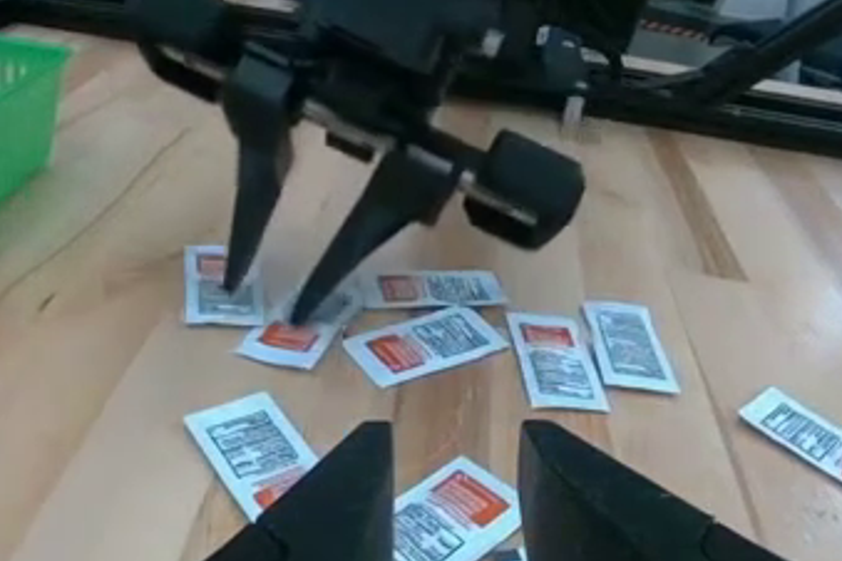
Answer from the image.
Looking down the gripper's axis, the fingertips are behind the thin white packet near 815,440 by 6.8 inches.
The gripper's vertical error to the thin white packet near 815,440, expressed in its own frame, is 3.5 inches down.
